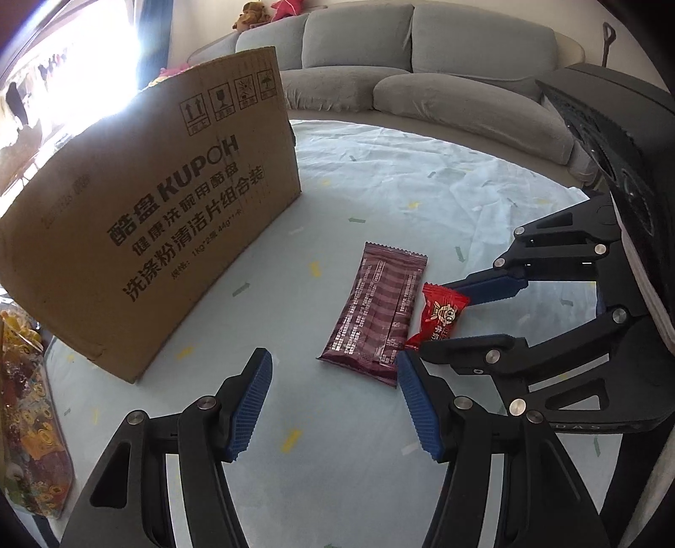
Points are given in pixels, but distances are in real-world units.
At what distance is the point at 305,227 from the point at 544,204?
267 mm

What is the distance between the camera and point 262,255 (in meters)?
0.203

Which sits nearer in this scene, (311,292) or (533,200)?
(311,292)

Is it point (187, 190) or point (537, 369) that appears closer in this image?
point (537, 369)

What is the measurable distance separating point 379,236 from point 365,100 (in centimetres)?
82.0

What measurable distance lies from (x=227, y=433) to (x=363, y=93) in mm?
977

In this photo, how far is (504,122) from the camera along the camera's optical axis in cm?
53.7

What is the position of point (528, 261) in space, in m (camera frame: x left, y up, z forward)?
(-0.101, 0.013, 0.107)

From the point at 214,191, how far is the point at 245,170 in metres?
0.031

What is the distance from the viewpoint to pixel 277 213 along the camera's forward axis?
8.86 inches

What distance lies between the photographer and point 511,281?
4.56 inches

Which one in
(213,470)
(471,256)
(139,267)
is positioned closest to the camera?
(213,470)

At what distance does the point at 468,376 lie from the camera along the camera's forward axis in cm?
12.9

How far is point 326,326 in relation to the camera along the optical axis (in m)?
0.160

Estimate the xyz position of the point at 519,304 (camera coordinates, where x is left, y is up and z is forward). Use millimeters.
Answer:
(-132, -12, 150)

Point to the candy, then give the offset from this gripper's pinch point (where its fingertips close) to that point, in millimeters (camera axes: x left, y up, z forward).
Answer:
[441,314], offset (-58, 20, 1)

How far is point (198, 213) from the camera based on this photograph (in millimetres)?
150

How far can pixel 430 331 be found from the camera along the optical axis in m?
0.133

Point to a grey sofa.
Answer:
(401,42)
